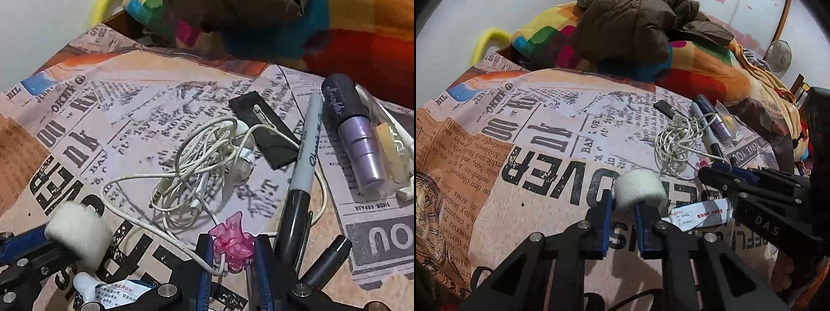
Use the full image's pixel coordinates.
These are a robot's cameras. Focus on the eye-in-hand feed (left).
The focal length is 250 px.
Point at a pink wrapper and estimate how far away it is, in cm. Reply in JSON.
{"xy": [233, 242], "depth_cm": 12.5}
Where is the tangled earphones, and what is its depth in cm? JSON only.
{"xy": [204, 165], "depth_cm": 16.0}
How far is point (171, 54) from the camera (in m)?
0.276
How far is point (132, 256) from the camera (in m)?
0.134
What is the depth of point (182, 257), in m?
0.130
